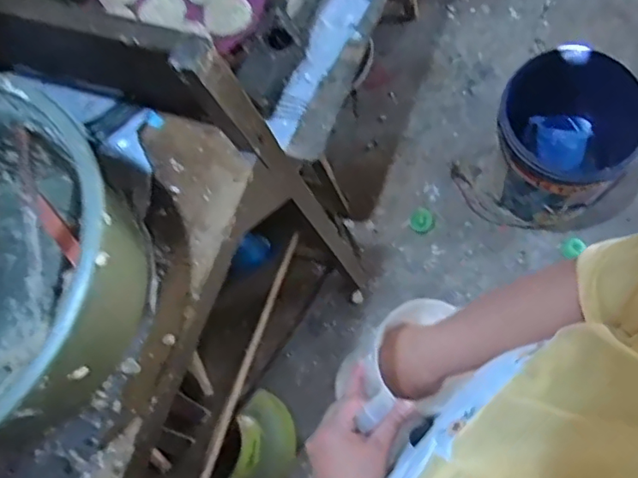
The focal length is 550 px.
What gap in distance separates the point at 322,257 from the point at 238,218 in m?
0.570

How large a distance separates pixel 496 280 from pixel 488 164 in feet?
1.094

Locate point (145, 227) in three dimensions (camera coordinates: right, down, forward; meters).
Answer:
(-0.210, -0.015, 0.757)

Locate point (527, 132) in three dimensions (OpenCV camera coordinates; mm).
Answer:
(527, -270, 1311)

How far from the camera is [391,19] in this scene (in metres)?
1.632

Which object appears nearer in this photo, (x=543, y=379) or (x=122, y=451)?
(x=543, y=379)

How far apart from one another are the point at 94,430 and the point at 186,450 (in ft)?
0.931

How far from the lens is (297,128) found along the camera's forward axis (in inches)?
43.13

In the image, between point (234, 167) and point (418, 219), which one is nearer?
point (234, 167)

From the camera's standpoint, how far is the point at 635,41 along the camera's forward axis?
1506mm

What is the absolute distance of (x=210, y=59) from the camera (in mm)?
605

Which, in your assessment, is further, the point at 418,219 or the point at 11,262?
the point at 418,219

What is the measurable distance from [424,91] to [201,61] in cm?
110.9

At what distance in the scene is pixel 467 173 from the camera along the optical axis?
1463 millimetres

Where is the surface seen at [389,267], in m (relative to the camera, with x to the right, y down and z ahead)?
(0.192, 0.075, 1.430)

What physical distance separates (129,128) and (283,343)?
0.761 meters

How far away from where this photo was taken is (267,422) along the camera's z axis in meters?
1.259

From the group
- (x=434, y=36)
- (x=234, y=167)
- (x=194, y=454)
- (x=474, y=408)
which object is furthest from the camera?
(x=434, y=36)

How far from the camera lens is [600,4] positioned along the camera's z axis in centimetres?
154.7

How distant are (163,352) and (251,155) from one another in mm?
263

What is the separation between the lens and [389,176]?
149.3cm

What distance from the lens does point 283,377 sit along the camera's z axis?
1413 mm

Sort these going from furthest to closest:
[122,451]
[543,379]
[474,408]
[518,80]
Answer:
[518,80] → [122,451] → [474,408] → [543,379]
